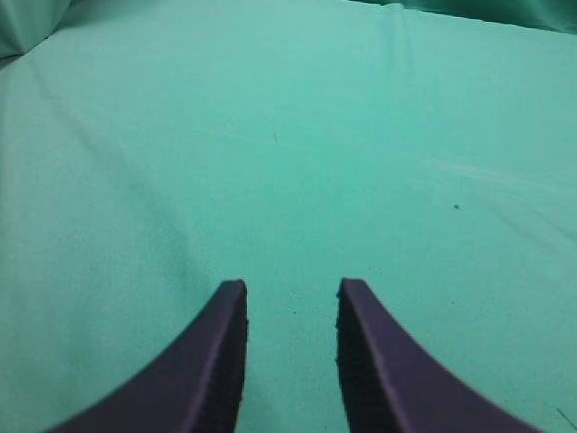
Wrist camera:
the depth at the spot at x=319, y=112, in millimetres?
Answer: 423 mm
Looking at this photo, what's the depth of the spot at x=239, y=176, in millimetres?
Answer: 355 mm
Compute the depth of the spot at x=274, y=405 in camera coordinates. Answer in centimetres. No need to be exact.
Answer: 24 cm
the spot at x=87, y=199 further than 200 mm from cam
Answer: Yes
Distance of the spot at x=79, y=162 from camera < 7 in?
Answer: No
